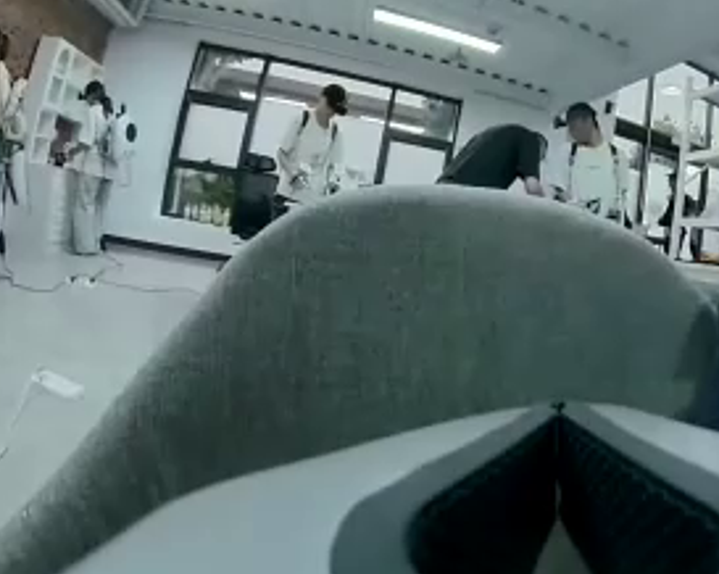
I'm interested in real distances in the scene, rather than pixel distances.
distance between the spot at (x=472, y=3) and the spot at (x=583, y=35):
1.2m
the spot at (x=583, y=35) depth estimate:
2.9m
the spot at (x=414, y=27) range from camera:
3.2m
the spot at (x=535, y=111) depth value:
4.6m
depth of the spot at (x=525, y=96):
4.6m
